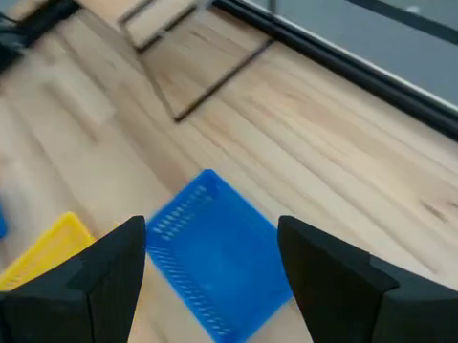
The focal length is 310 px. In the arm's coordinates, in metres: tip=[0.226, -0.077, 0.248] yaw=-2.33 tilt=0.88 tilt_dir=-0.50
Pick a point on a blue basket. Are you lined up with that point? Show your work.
Blue basket: at (211, 237)
Where the gripper would land, going straight down: (267, 299)
Offset right in the picture ~ -0.058 m
Offset up in the picture ~ 0.072 m
Picture right, in the arm's axes = (cos(yaw), sin(yaw)) = (cos(-2.33), sin(-2.33)) = (-0.688, -0.725)
Picture up, in the arm's axes = (-sin(yaw), cos(yaw)) = (0.725, -0.688)
Move = offset right * picture right + offset up * picture up = -0.058 * (-0.688, -0.725) + 0.072 * (0.725, -0.688) = (0.092, -0.007) m
Target = tip + move = (0.226, -0.077) + (0.092, -0.007) = (0.318, -0.084) m
Distance to move = sqrt(0.092**2 + (-0.007)**2) = 0.092 m
Lined up (within 0.02 m)? 0.092 >= 0.02, so no
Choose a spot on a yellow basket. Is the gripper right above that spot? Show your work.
Yellow basket: at (65, 240)
Where the gripper would land, going straight down: (267, 299)
Offset right in the picture ~ -0.241 m
Offset up in the picture ~ 0.072 m
Picture right, in the arm's axes = (cos(yaw), sin(yaw)) = (cos(-2.33), sin(-2.33)) = (-0.688, -0.725)
Picture up, in the arm's axes = (-sin(yaw), cos(yaw)) = (0.725, -0.688)
Move = offset right * picture right + offset up * picture up = -0.241 * (-0.688, -0.725) + 0.072 * (0.725, -0.688) = (0.218, 0.125) m
Target = tip + move = (0.226, -0.077) + (0.218, 0.125) = (0.444, 0.048) m
Distance to move = sqrt(0.218**2 + 0.125**2) = 0.251 m
Lined up (within 0.02 m)? 0.251 >= 0.02, so no
